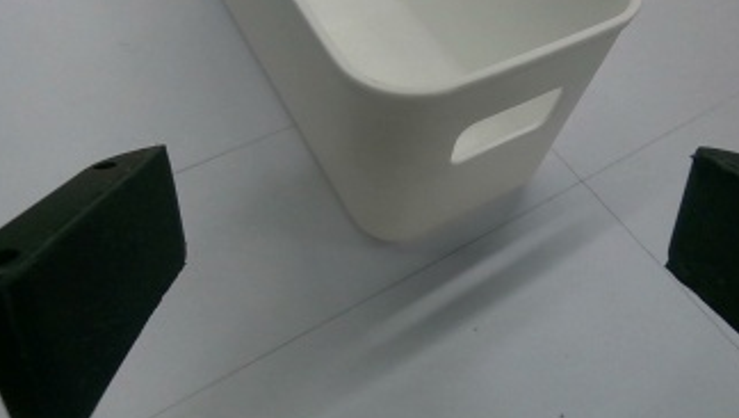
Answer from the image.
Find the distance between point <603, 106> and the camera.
24.2 cm
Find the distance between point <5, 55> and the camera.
26.2 cm
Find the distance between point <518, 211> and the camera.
21.1 cm
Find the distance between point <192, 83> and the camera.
25.1 cm
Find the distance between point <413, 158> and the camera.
14.4 cm
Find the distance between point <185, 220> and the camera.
21.1 cm
